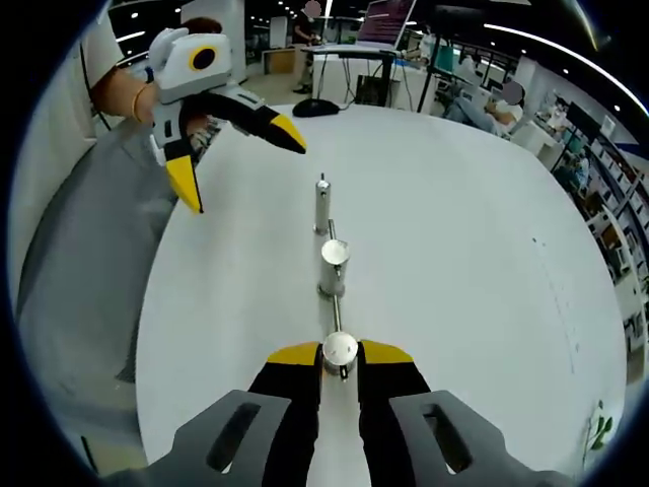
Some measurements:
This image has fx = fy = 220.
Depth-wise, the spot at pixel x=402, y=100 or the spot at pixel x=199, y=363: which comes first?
the spot at pixel x=199, y=363
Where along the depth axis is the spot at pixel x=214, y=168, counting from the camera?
30.0 centimeters
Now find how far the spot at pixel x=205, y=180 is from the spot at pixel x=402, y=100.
206.7 centimeters
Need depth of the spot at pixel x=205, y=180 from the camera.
28.3 centimeters
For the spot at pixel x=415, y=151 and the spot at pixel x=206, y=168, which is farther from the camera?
the spot at pixel x=415, y=151
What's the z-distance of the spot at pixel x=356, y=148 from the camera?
35.0 centimeters
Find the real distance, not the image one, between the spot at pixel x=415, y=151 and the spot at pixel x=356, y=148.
12.0 centimeters
